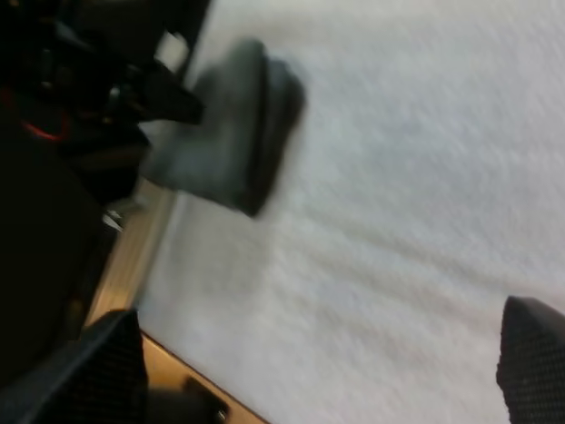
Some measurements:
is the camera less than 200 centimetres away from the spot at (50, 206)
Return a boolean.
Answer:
true
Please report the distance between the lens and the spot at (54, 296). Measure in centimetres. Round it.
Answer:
Around 124 centimetres.
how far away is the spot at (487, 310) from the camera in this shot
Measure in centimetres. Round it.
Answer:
37 centimetres, roughly.
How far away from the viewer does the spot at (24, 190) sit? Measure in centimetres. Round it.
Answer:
Somewhere near 115 centimetres.
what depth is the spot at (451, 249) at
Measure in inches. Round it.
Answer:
That's 16 inches.
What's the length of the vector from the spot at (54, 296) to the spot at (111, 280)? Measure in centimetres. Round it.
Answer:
My estimate is 62 centimetres.
